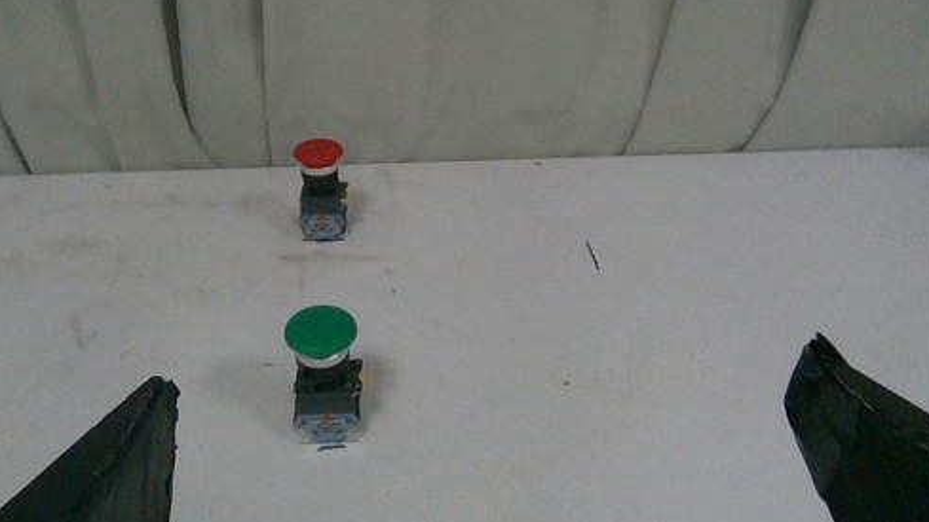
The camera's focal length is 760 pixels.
<question>Is the gripper more to the left than the green button at [320, 333] is? Answer yes or no.</question>
<answer>No</answer>
<question>How far does the hand need to go straight ahead to be even with the green button at [320, 333]? No need to be exact.</question>
<answer>237 millimeters along the approach axis.</answer>
